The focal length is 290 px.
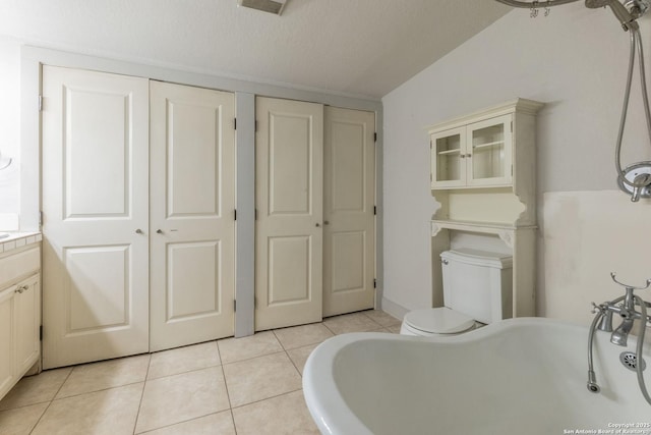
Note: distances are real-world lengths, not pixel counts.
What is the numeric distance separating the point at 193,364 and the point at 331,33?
95.1 inches

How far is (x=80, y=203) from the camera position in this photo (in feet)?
6.72

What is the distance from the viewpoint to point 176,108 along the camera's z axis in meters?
2.27

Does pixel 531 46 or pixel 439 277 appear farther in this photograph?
pixel 439 277

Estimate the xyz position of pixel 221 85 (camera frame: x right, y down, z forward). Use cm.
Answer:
(-84, -107, 238)

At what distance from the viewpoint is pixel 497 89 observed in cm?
183

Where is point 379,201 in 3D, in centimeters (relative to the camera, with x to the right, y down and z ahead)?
(55, -17, 300)

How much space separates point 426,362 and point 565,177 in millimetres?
1175

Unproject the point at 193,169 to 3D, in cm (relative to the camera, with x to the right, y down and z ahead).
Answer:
(-104, -38, 232)

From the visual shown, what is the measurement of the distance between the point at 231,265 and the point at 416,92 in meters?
2.15

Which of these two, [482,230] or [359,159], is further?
[359,159]

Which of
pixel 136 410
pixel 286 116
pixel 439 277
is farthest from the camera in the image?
pixel 286 116

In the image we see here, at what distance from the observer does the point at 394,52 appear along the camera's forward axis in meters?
2.12

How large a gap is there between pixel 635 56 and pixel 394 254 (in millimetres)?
2026

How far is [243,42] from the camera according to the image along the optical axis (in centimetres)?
196

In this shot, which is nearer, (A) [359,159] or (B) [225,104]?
(B) [225,104]

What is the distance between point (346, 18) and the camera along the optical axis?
68.4 inches

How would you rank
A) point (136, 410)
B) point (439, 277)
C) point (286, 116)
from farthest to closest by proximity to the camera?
point (286, 116) → point (439, 277) → point (136, 410)

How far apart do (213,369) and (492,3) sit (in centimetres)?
283

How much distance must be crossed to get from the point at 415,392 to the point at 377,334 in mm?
263

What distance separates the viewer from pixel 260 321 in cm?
258

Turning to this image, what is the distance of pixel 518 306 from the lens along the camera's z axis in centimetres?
156

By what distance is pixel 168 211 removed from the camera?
227cm
